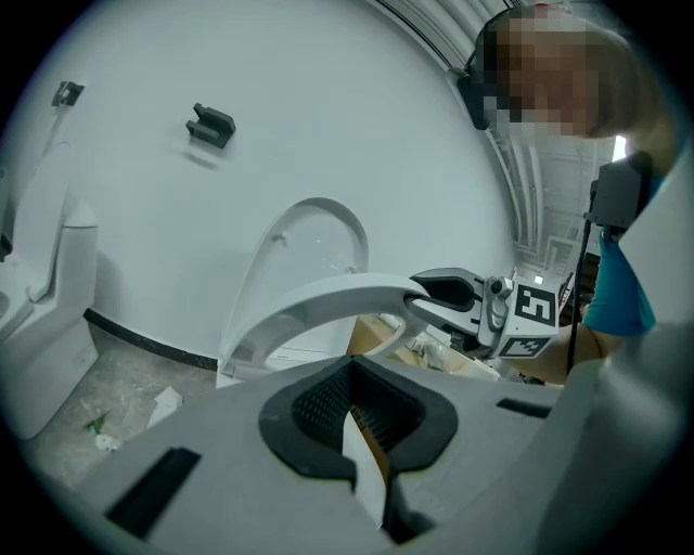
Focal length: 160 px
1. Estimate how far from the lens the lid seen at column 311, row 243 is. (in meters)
It's 0.484 m away.
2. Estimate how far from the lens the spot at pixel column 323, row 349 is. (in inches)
It's roughly 21.7 in from the lens.
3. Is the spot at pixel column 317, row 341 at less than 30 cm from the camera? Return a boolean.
False
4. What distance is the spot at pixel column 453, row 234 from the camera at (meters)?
Maybe 1.139 m.
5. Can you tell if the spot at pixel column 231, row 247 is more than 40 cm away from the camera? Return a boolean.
True
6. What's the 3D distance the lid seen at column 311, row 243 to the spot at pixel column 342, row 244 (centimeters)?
Close to 10.7 cm.
